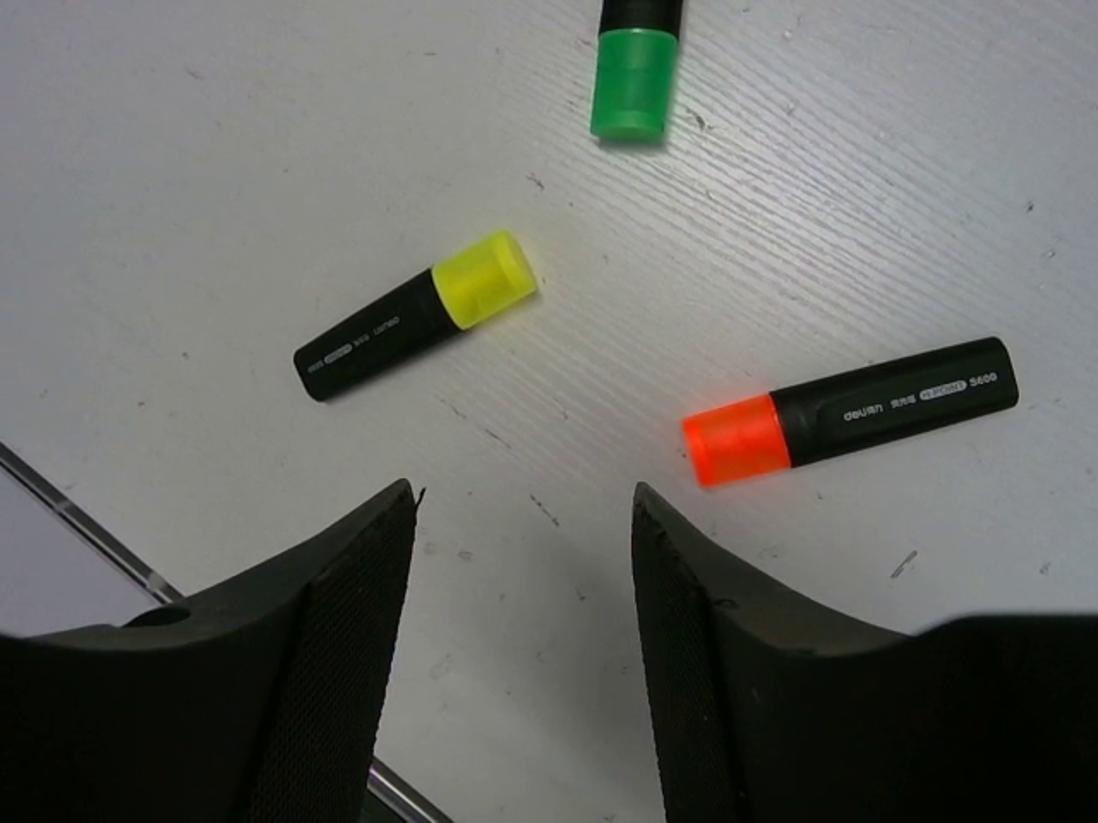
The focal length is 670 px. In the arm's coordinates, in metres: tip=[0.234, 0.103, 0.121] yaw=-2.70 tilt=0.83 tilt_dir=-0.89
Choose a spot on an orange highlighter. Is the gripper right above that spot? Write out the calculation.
Orange highlighter: pixel (851, 412)
Spot straight below the gripper: (607, 440)
Gap right in the image ≈ 0.084 m
Gap up in the image ≈ 0.013 m
Image right, in the arm's axes = (cos(yaw), sin(yaw)) = (cos(-2.70), sin(-2.70)) = (-0.904, -0.427)
Image up, in the arm's axes = (-sin(yaw), cos(yaw)) = (0.427, -0.904)
Move = gap right · image right + gap up · image up = 0.084 · (-0.904, -0.427) + 0.013 · (0.427, -0.904) = (-0.070, -0.048) m
New position = tip + move = (0.234, 0.103) + (-0.070, -0.048) = (0.164, 0.055) m
Length of the move = √((-0.070)² + (-0.048)²) = 0.085 m
Lined up (within 0.02 m)? 0.085 ≥ 0.02, so no
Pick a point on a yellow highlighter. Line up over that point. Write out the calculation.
Yellow highlighter: pixel (412, 319)
Spot straight below the gripper: (607, 440)
Gap right in the image ≈ -0.073 m
Gap up in the image ≈ 0.045 m
Image right, in the arm's axes = (cos(yaw), sin(yaw)) = (cos(-2.70), sin(-2.70)) = (-0.904, -0.427)
Image up, in the arm's axes = (-sin(yaw), cos(yaw)) = (0.427, -0.904)
Move = gap right · image right + gap up · image up = -0.073 · (-0.904, -0.427) + 0.045 · (0.427, -0.904) = (0.085, -0.010) m
New position = tip + move = (0.234, 0.103) + (0.085, -0.010) = (0.319, 0.093) m
Length of the move = √(0.085² + (-0.010)²) = 0.086 m
Lined up to begin with (within 0.02 m)? 0.086 ≥ 0.02, so no
